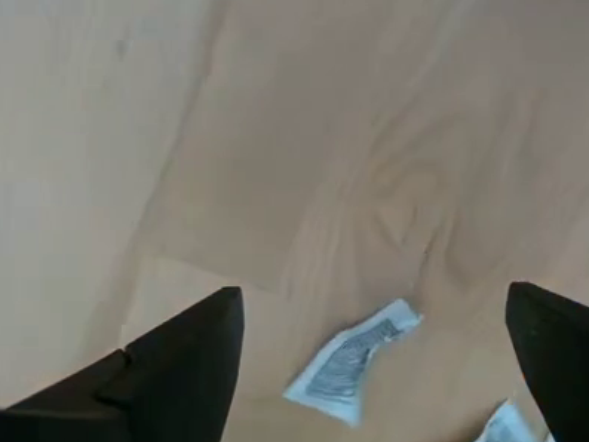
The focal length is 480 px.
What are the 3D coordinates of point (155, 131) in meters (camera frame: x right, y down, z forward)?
(-0.045, -0.029, 0.160)

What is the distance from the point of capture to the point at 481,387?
182 millimetres

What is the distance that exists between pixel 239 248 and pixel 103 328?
6.0cm

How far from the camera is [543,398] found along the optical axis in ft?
0.290

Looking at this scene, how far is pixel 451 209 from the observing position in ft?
0.535

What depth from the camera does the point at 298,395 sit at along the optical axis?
18.6 cm

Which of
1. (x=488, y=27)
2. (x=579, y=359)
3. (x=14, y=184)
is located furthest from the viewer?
(x=14, y=184)

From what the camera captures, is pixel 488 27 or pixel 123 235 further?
pixel 123 235

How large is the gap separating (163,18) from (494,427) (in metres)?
0.192

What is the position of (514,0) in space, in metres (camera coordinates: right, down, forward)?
(0.069, -0.069, 0.144)

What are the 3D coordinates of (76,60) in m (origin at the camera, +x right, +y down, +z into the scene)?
(-0.068, -0.051, 0.154)

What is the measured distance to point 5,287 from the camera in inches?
6.98

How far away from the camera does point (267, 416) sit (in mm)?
190

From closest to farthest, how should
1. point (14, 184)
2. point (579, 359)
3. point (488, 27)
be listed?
point (579, 359), point (488, 27), point (14, 184)

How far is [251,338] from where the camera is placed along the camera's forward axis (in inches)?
7.03

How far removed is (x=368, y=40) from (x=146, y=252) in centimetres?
10.4

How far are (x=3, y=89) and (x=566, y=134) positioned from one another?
0.184 meters

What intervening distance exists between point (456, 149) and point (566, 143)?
1.50 inches

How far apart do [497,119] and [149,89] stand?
0.114m

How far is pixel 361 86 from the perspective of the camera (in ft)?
0.500

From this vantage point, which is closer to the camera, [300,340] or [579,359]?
[579,359]

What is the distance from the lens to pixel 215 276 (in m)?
0.173

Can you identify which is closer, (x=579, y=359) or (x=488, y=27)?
(x=579, y=359)
